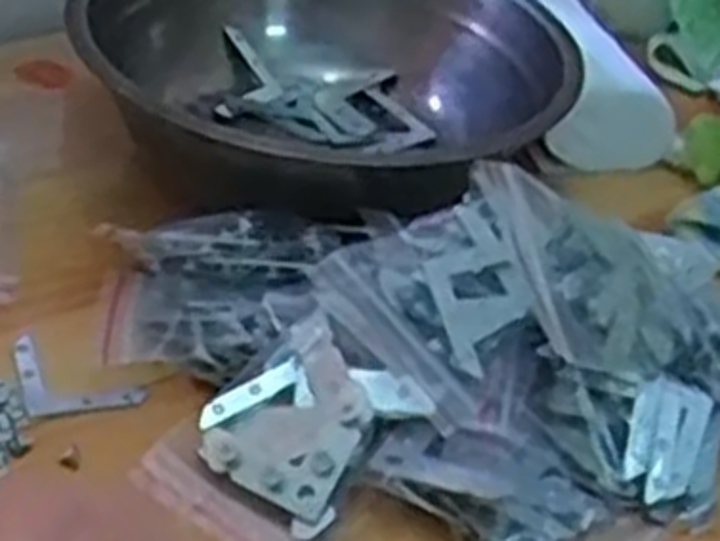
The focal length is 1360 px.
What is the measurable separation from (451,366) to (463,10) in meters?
0.249

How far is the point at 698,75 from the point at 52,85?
1.090 feet

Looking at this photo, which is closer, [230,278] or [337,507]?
[337,507]

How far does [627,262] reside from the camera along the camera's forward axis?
0.465 m

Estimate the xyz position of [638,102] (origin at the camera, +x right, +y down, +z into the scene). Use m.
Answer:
(0.126, -0.076, 0.625)

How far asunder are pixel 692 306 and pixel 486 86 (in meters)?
0.172

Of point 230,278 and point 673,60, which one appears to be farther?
point 673,60

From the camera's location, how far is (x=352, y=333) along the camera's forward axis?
0.461 meters

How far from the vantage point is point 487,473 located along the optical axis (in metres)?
0.431

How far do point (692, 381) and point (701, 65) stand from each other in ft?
0.947

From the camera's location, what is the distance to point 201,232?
0.502m

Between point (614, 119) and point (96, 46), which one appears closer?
point (96, 46)

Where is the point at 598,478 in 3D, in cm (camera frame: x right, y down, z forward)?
(7.7, 6.7, 45.1)

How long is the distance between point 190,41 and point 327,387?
0.237 m

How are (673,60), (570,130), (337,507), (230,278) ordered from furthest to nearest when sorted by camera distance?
(673,60), (570,130), (230,278), (337,507)

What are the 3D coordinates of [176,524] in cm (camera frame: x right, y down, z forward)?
(-5.8, 8.0, 42.6)

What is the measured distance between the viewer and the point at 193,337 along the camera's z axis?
471 mm

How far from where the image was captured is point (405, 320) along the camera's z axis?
0.459 m

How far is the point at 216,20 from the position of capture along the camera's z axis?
64.5cm

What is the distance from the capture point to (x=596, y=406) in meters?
0.470

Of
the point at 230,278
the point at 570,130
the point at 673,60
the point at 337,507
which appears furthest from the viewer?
the point at 673,60

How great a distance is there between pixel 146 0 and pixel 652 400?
268 millimetres

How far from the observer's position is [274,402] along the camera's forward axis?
0.447 m
